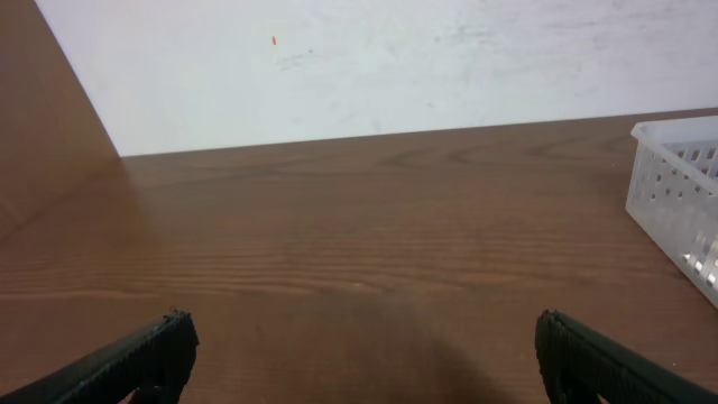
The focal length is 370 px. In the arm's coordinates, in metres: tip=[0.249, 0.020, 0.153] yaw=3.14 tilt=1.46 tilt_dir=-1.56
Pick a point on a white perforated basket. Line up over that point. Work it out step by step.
White perforated basket: pixel (671, 203)
Going straight down, the gripper lands: below the image
Gap right in the image ≈ 0.244 m
Gap up in the image ≈ 0.188 m
Image right, in the arm's axes = (cos(yaw), sin(yaw)) = (cos(3.14), sin(3.14)) = (-1.000, 0.002)
Image up, in the arm's axes = (-sin(yaw), cos(yaw)) = (-0.002, -1.000)
Move = gap right × image right + gap up × image up = 0.244 × (-1.000, 0.002) + 0.188 × (-0.002, -1.000) = (-0.244, -0.188) m
New position = tip + move = (0.249, 0.020) + (-0.244, -0.188) = (0.005, -0.168) m
Distance to move = √((-0.244)² + (-0.188)²) = 0.308 m
Lined up already (within 0.02 m)? 0.308 ≥ 0.02, so no
